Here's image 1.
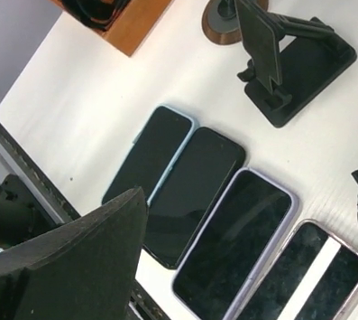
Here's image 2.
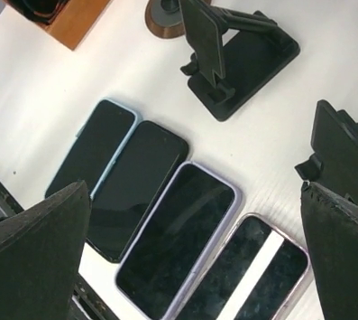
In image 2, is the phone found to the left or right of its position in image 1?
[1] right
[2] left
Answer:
[2]
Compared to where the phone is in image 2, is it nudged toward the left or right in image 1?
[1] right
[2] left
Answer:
[1]
